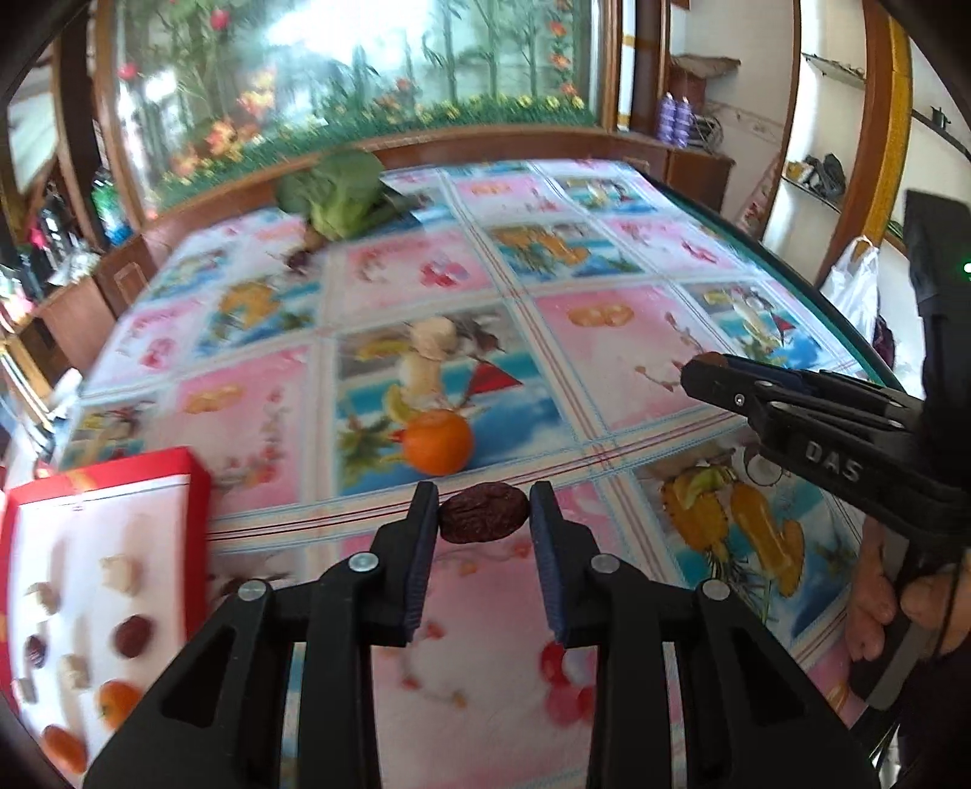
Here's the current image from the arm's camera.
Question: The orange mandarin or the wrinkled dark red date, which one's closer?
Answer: the wrinkled dark red date

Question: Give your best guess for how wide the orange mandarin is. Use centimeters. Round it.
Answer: 3 cm

